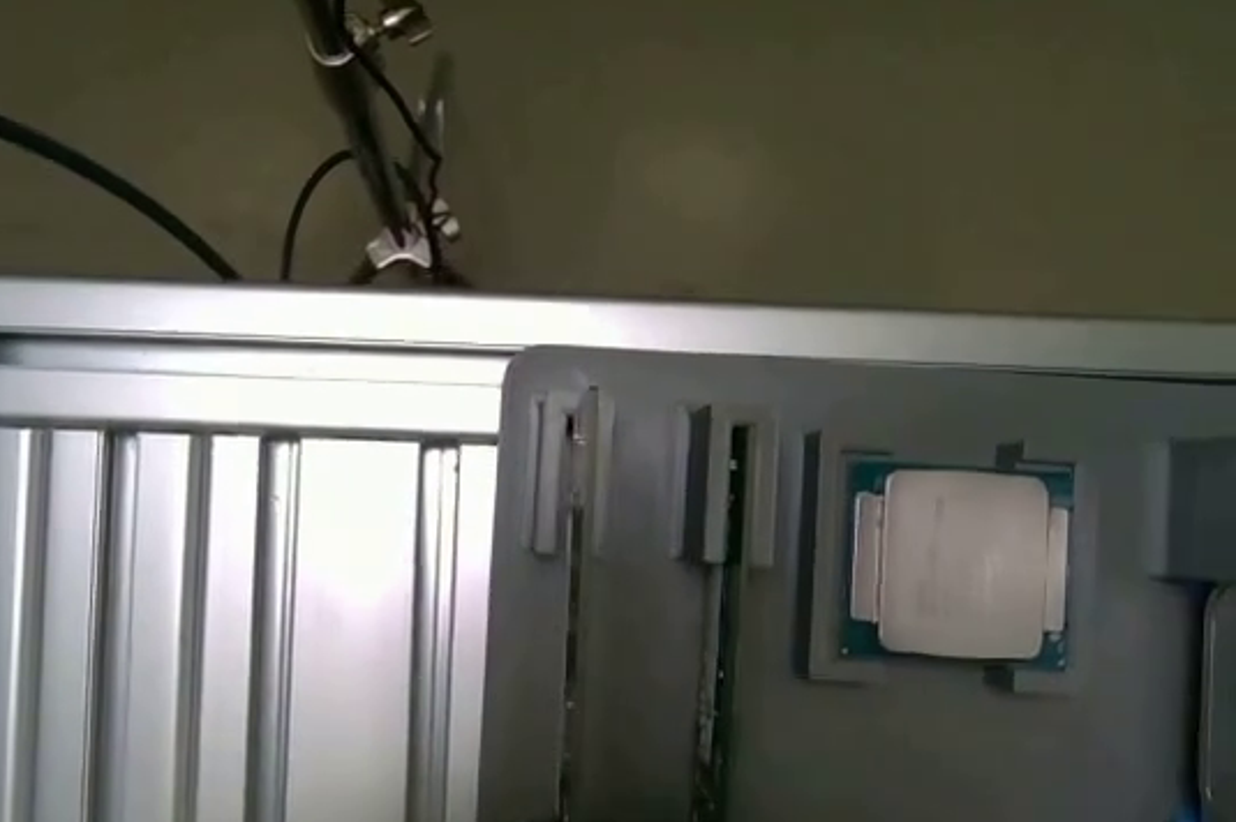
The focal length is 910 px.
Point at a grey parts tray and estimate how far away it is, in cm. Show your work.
Position in the image: (955, 809)
Endpoints: (488, 672), (1194, 712)
Size in pixels = √((1194 - 488)² + (712 - 672)²) = 707 px
Actual size ≈ 16.9 cm
Distance = focal length × actual size / size in pixels = 910 × 16.9 / 707 = 21.8 cm
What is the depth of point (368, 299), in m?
0.227
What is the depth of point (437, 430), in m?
0.227
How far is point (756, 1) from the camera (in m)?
1.112
